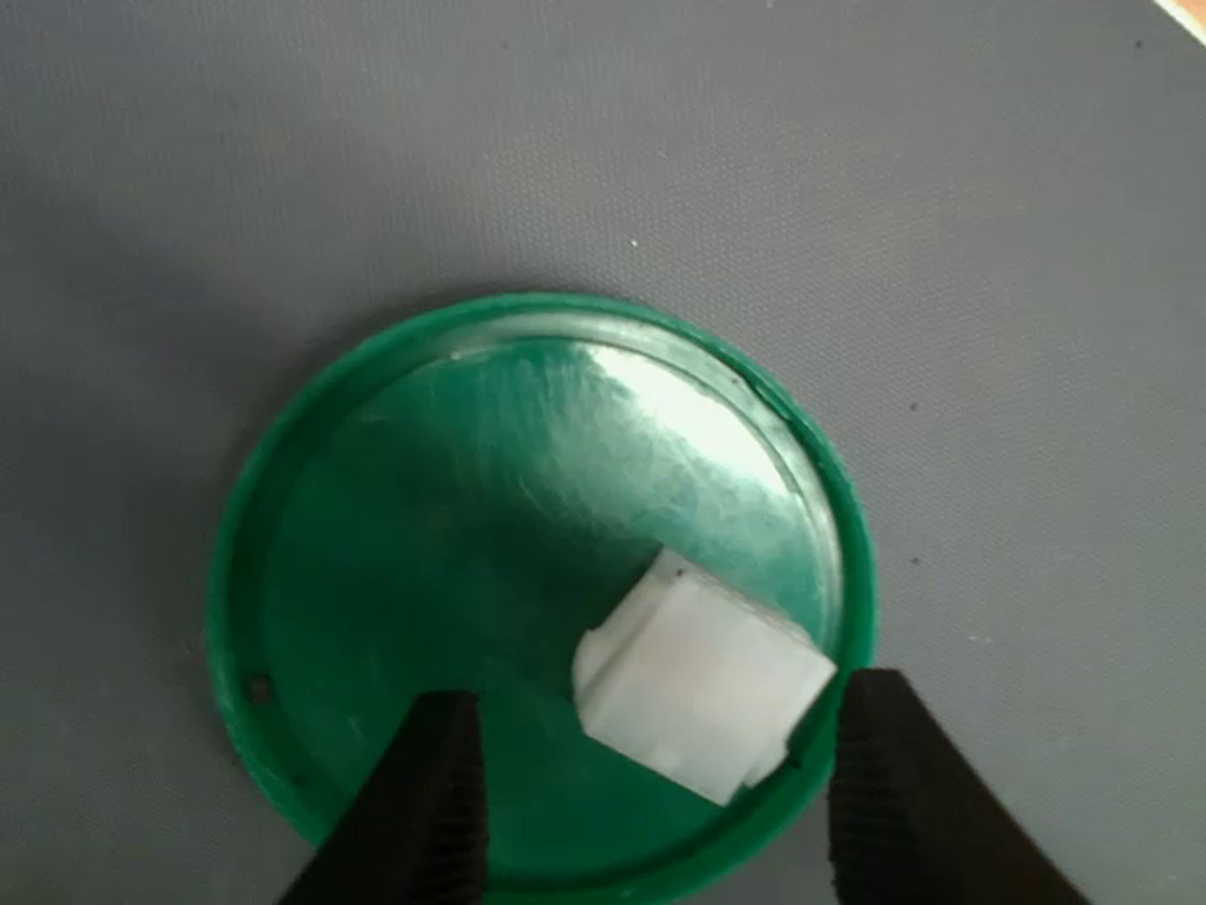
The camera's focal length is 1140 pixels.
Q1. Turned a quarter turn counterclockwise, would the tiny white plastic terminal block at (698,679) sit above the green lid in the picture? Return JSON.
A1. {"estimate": "yes"}

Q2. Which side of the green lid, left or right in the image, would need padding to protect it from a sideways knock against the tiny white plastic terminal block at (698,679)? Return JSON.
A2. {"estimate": "right"}

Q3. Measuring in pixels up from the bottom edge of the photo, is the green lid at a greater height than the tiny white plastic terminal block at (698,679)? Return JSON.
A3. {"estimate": "yes"}

